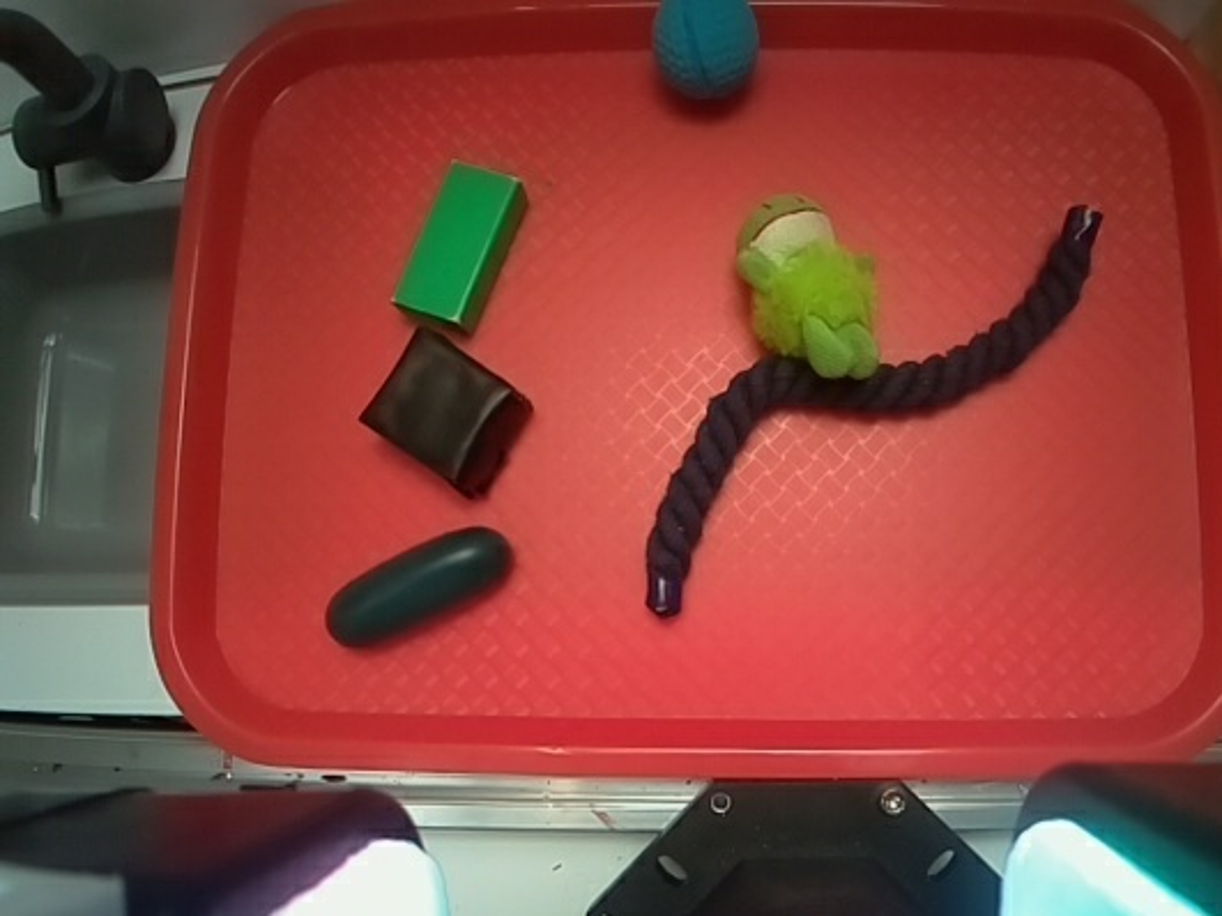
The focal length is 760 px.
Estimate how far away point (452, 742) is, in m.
0.273
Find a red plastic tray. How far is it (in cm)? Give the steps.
Position in the image: (716, 705)
Opposite edges: (712, 113), (712, 774)
Size in the image = 774 − 113 = 661 px
Actual size ≈ 25.9 cm
Depth = focal length × actual size / size in the image = 760 × 25.9 / 661 = 29.8 cm
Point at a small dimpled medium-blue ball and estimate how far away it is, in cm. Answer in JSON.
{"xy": [707, 47], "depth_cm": 27.5}
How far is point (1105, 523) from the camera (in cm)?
28.8
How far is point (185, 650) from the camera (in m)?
0.280
